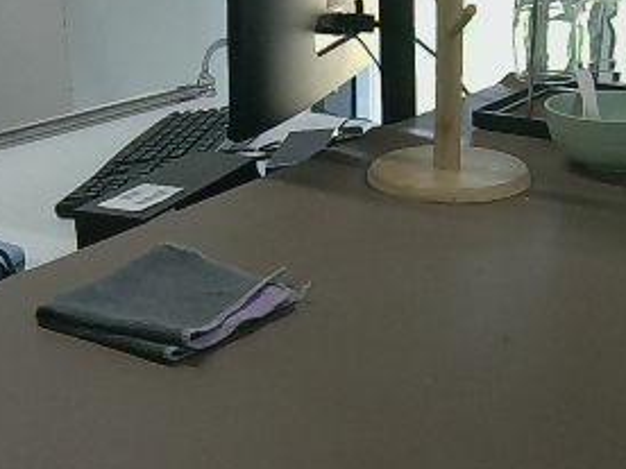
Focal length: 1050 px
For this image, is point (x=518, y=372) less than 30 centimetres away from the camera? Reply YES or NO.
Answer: NO
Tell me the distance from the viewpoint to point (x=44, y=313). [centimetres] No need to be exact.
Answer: 67
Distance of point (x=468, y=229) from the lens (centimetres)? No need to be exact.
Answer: 83
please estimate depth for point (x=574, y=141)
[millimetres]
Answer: 953
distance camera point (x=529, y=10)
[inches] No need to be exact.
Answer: 47
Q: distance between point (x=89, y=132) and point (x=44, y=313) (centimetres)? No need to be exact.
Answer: 86
